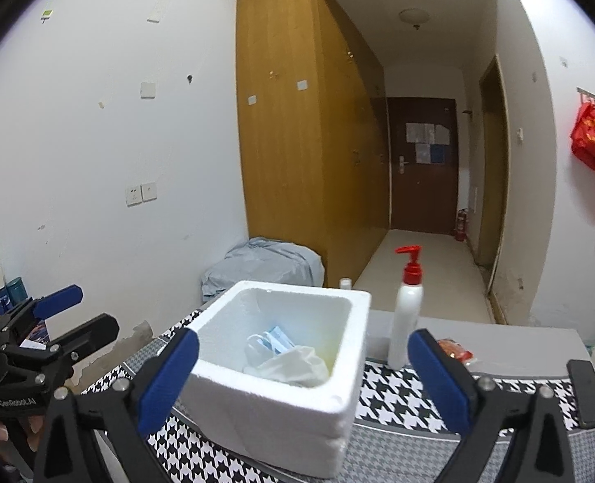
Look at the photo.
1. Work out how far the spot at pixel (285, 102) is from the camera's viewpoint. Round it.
1.3 m.
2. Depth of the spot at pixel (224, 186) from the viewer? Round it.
1.5 m.
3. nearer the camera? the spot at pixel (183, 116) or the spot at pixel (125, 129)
The spot at pixel (125, 129).
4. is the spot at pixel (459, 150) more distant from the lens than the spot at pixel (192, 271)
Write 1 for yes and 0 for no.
1
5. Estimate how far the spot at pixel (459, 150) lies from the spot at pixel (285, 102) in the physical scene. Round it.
2.9 m.
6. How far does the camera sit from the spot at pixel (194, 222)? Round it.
1.3 m.
